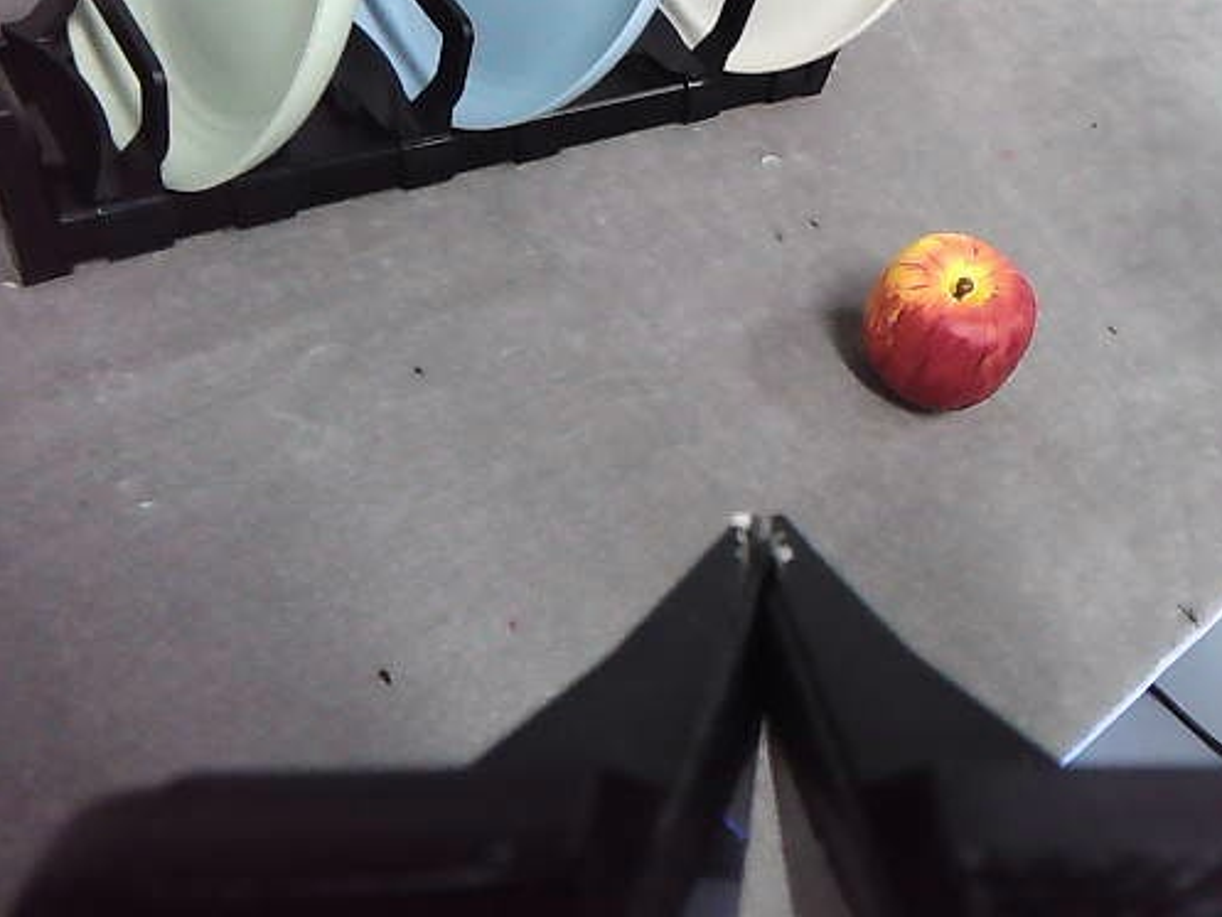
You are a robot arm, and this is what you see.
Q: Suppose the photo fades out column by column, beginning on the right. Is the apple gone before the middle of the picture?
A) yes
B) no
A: A
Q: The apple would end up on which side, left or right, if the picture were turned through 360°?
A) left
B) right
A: B
